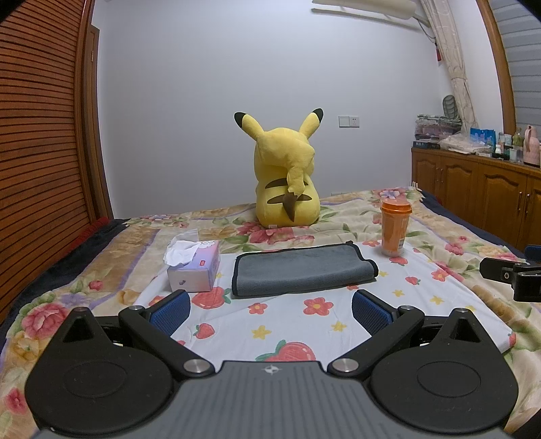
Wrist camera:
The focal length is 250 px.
> how about the orange lidded cup at (395, 228), is it farther than 1 m from the camera
no
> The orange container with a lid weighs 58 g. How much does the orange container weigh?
58 g
> Estimate the camera's range to the tissue box at (194, 270). Report lengths in meters. Number only.
0.48
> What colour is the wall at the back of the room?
The back wall is white.
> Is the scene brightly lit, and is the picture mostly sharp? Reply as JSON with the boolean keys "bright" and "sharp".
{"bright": true, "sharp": true}
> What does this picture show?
A robot gripper's two black jaws face a bed or table covered in floral fabric, with a Pikachu figure, a tissue box, a folded dark cloth and an orange container on it, and wooden cabinets to the right.
> Does the point at (235, 276) or the yellow plush toy at (287, 176) sit farther from the camera?
yellow plush toy
> How far does the camera sit from pixel (163, 91) in meters? Number only.
1.54
